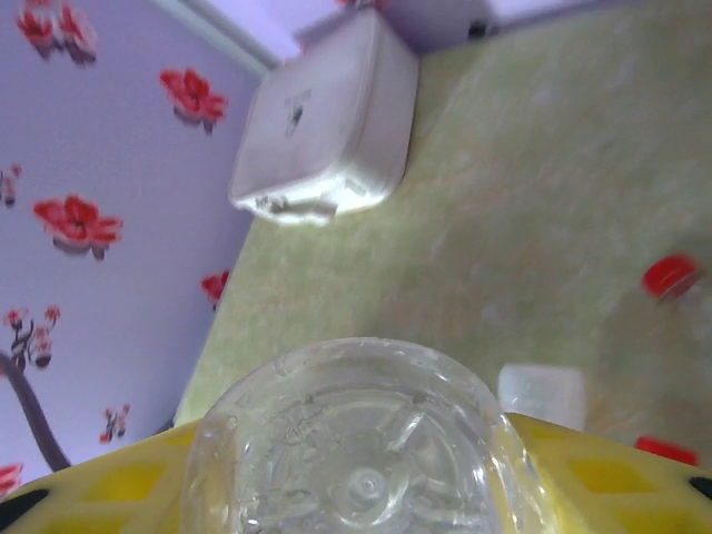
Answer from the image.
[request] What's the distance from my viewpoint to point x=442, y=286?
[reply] Close to 0.432 metres.
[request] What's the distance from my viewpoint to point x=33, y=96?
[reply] Close to 0.588 metres.
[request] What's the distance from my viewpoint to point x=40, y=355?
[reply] Close to 0.645 metres.
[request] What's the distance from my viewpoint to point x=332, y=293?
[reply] Close to 0.540 metres.
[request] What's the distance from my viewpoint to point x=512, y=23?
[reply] Close to 0.493 metres.
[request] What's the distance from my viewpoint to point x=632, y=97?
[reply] Close to 0.360 metres.
